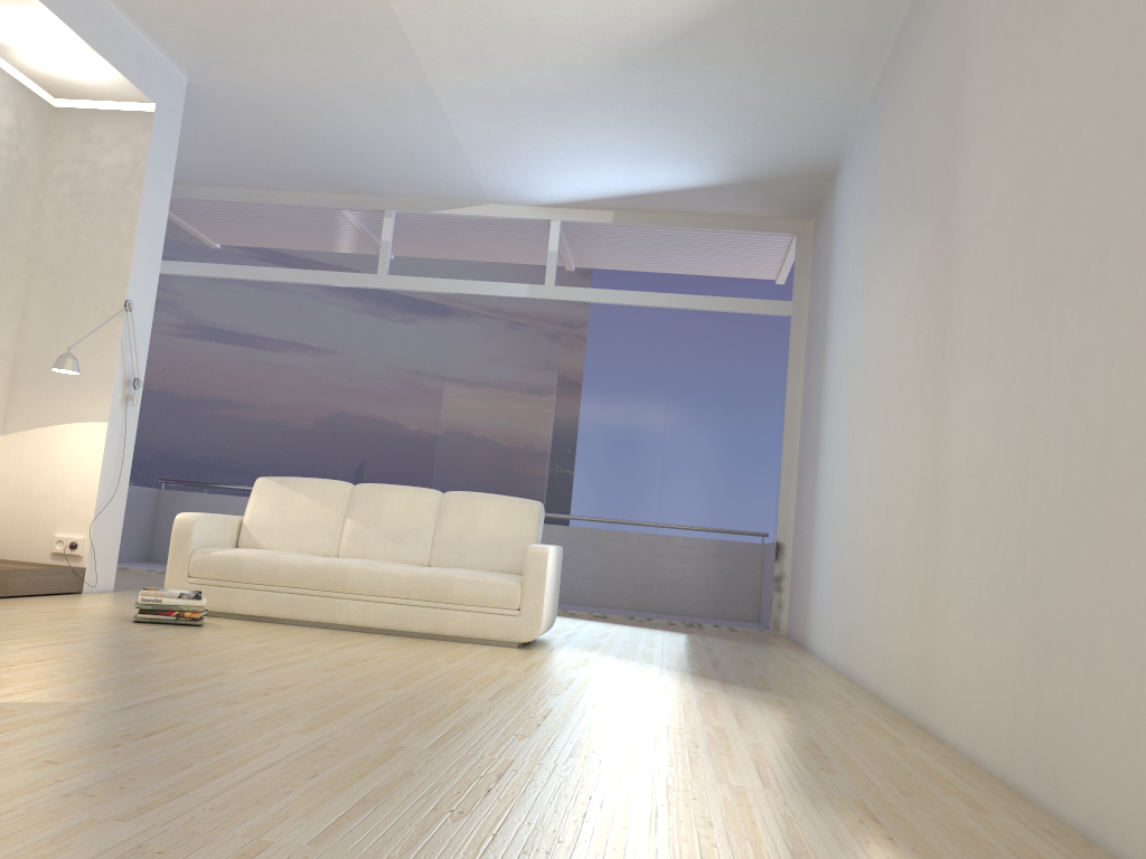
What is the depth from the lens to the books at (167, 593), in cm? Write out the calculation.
Edge pixels: (140, 592), (202, 595)
Actual span across the view ≈ 32.1 cm
Apparent span = √((202 - 140)² + (595 - 592)²) = 62 px
Focal length ≈ 990 px
Depth = focal length · actual span / apparent span = 990 · 32.1 / 62 = 512.6 cm
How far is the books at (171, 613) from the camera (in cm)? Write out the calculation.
Edge pixels: (136, 613), (206, 614)
Actual span across the view ≈ 35.6 cm
Apparent span = √((206 - 136)² + (614 - 613)²) = 70 px
Depth = focal length · actual span / apparent span = 990 · 35.6 / 70 = 503.5 cm
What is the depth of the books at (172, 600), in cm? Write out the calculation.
Edge pixels: (138, 597), (206, 600)
Actual span across the view ≈ 34.7 cm
Apparent span = √((206 - 138)² + (600 - 597)²) = 68 px
Depth = focal length · actual span / apparent span = 990 · 34.7 / 68 = 505.2 cm
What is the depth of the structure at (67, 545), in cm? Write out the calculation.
Edge pixels: (53, 543), (85, 547)
Actual span across the view ≈ 20.6 cm
Apparent span = √((85 - 53)² + (547 - 543)²) = 32 px
Depth = focal length · actual span / apparent span = 990 · 20.6 / 32 = 637.3 cm
